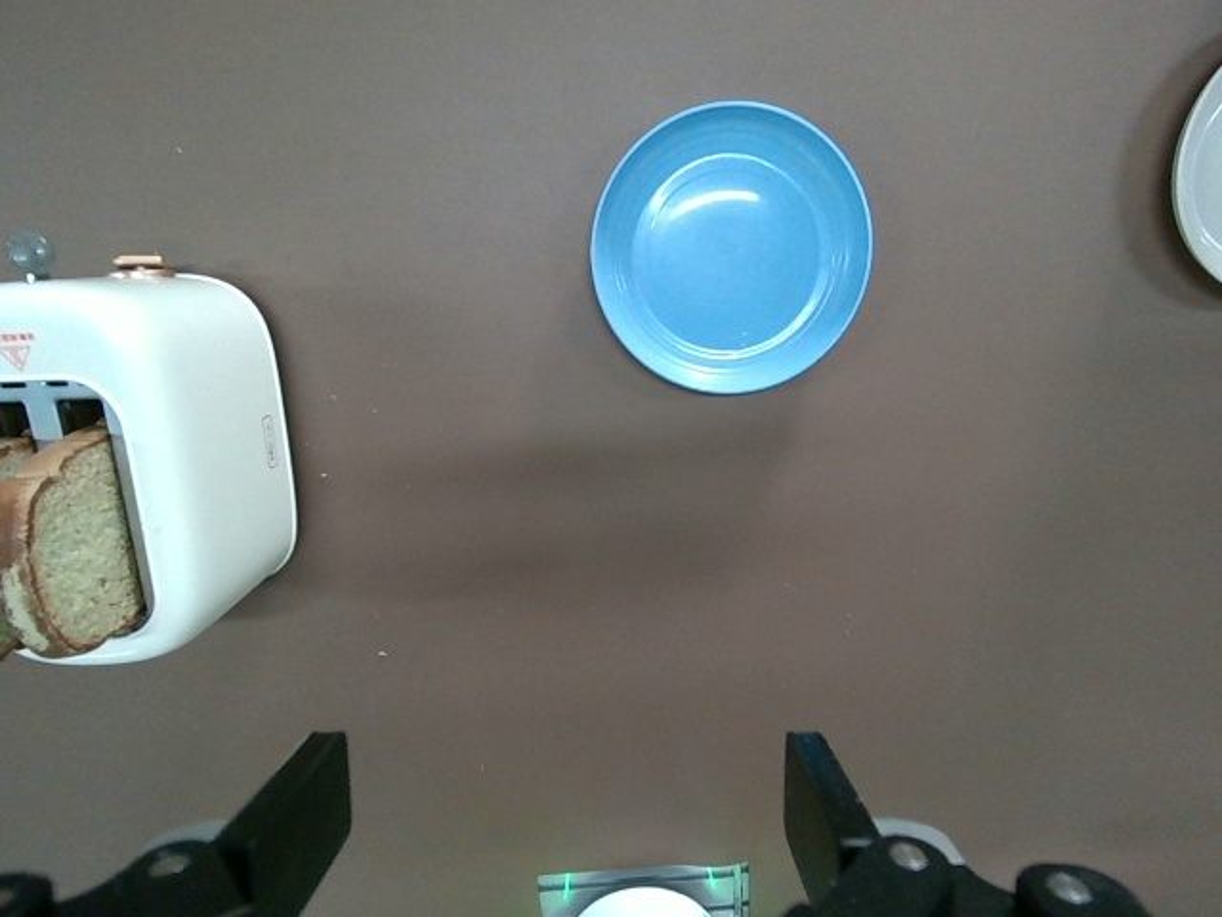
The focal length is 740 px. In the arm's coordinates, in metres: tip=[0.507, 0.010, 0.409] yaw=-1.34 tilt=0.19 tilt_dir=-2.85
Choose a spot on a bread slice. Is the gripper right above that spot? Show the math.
Bread slice: pixel (69, 577)
Spot straight below the gripper: (596, 395)
Error right in the picture ≈ -0.266 m
Error up in the picture ≈ -0.048 m
Picture right, in the arm's axes = (cos(yaw), sin(yaw)) = (cos(-1.34), sin(-1.34)) = (0.229, -0.973)
Picture up, in the arm's axes = (-sin(yaw), cos(yaw)) = (0.973, 0.229)
Move = error right × picture right + error up × picture up = -0.266 × (0.229, -0.973) + (-0.048) × (0.973, 0.229) = (-0.108, 0.248) m
Goal = tip + move = (0.507, 0.010) + (-0.108, 0.248) = (0.399, 0.258) m
Length of the move = √((-0.108)² + 0.248²) = 0.270 m
Lined up (within 0.02 m)? 0.270 ≥ 0.02, so no
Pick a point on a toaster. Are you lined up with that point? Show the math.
Toaster: pixel (159, 354)
Spot straight below the gripper: (596, 395)
Error right in the picture ≈ -0.240 m
Error up in the picture ≈ 0.055 m
Picture right, in the arm's axes = (cos(yaw), sin(yaw)) = (cos(-1.34), sin(-1.34)) = (0.229, -0.973)
Picture up, in the arm's axes = (-sin(yaw), cos(yaw)) = (0.973, 0.229)
Move = error right × picture right + error up × picture up = -0.240 × (0.229, -0.973) + 0.055 × (0.973, 0.229) = (-0.001, 0.246) m
Goal = tip + move = (0.507, 0.010) + (-0.001, 0.246) = (0.506, 0.256) m
Length of the move = √((-0.001)² + 0.246²) = 0.246 m
Lined up (within 0.02 m)? 0.246 ≥ 0.02, so no
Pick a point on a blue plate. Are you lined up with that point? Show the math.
Blue plate: pixel (732, 247)
Spot straight below the gripper: (596, 395)
Error right in the picture ≈ 0.101 m
Error up in the picture ≈ 0.107 m
Picture right, in the arm's axes = (cos(yaw), sin(yaw)) = (cos(-1.34), sin(-1.34)) = (0.229, -0.973)
Picture up, in the arm's axes = (-sin(yaw), cos(yaw)) = (0.973, 0.229)
Move = error right × picture right + error up × picture up = 0.101 × (0.229, -0.973) + 0.107 × (0.973, 0.229) = (0.127, -0.074) m
Goal = tip + move = (0.507, 0.010) + (0.127, -0.074) = (0.634, -0.064) m
Length of the move = √(0.127² + (-0.074)²) = 0.147 m
Lined up (within 0.02 m)? 0.147 ≥ 0.02, so no
